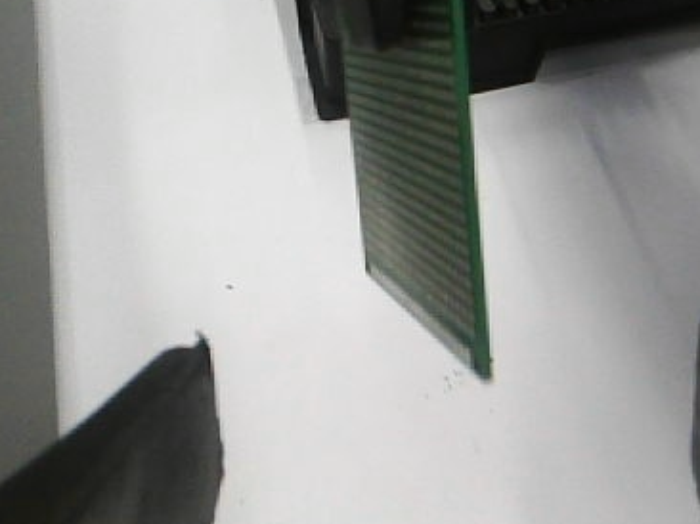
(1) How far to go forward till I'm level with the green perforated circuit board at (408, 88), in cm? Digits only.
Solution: 5.2
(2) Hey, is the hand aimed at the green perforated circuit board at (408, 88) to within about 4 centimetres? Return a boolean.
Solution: true
